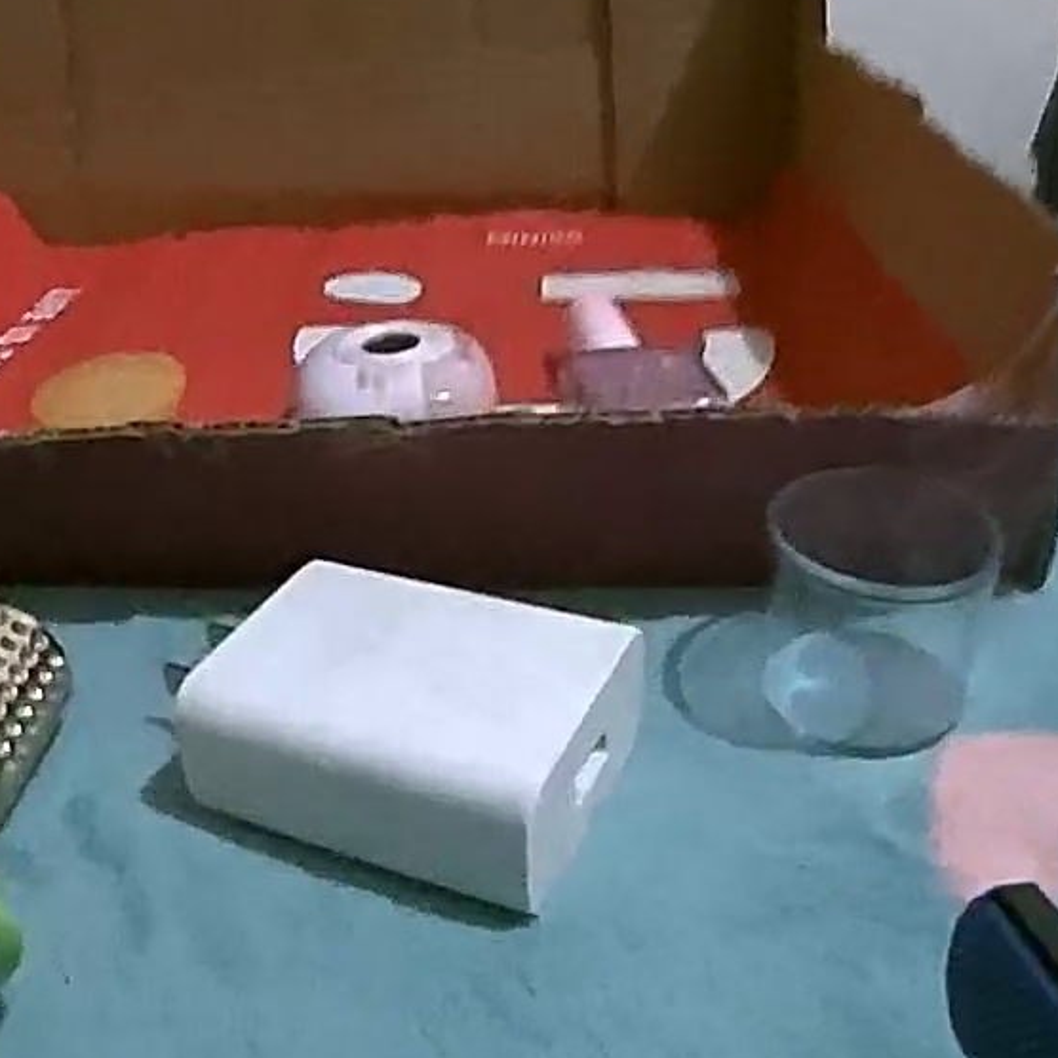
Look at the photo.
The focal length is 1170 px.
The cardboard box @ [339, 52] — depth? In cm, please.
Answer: Seen from the camera, the cardboard box @ [339, 52] lies at a depth of 41.1cm.
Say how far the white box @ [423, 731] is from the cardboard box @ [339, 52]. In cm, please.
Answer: The Euclidean distance from the white box @ [423, 731] to the cardboard box @ [339, 52] measures 33.6cm.
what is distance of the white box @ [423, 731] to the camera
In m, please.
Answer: From the viewpoint of this photo, the white box @ [423, 731] is 0.157m away.
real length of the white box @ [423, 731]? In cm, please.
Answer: The estimated length of the white box @ [423, 731] is 6.3cm.
